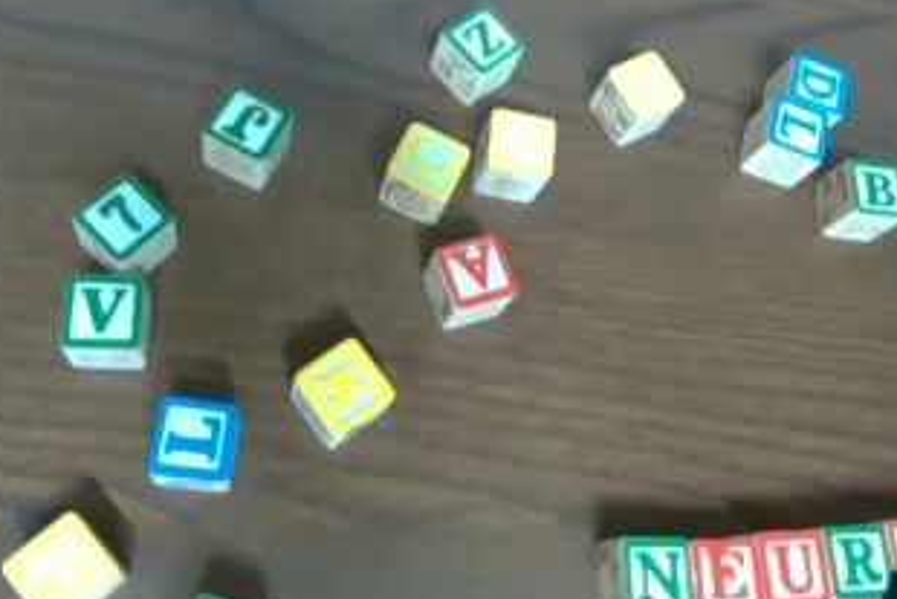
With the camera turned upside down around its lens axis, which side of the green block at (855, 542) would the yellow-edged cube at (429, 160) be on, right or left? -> right
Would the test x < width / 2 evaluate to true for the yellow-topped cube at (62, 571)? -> yes
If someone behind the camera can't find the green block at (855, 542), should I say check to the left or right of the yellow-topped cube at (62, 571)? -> right
